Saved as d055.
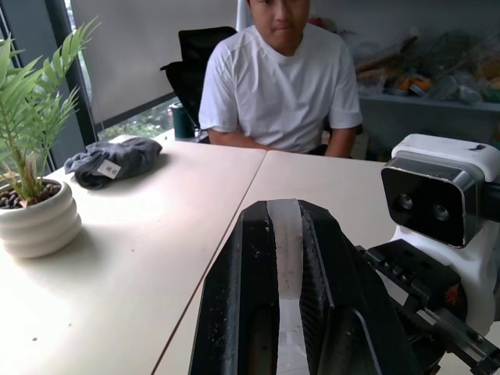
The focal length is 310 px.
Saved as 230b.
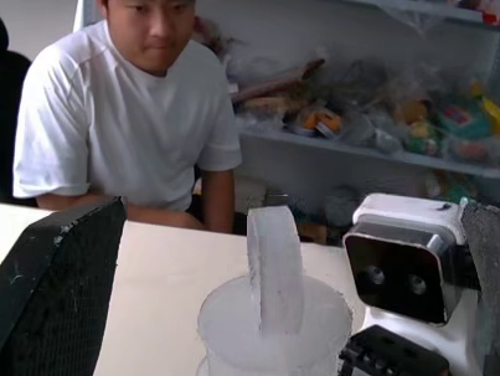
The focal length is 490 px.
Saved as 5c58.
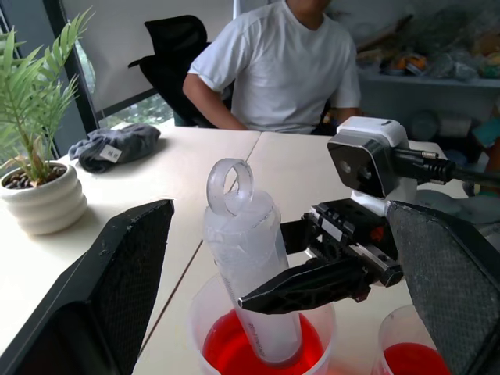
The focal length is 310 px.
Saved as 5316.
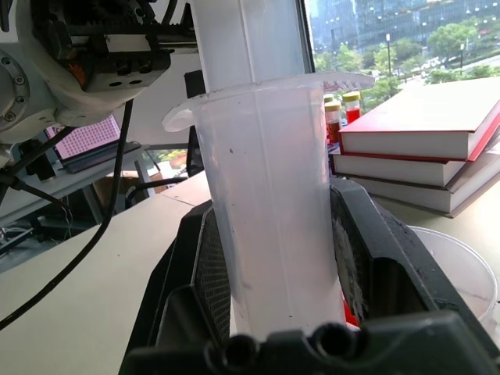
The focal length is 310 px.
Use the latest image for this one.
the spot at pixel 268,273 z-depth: 8.6 centimeters
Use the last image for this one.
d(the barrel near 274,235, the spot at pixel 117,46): 10.5 centimeters
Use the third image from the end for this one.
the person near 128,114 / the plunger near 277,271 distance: 88.2 centimeters
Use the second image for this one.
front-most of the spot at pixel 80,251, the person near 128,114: the spot at pixel 80,251
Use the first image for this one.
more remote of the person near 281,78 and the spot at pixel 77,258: the person near 281,78
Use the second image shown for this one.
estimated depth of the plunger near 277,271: 9.7 centimeters
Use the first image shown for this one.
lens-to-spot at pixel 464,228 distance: 13.6 centimeters
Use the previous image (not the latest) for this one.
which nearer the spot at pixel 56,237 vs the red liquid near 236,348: the red liquid near 236,348
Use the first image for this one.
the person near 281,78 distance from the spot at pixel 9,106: 70.9 centimeters
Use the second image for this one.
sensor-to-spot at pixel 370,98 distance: 170.2 centimeters
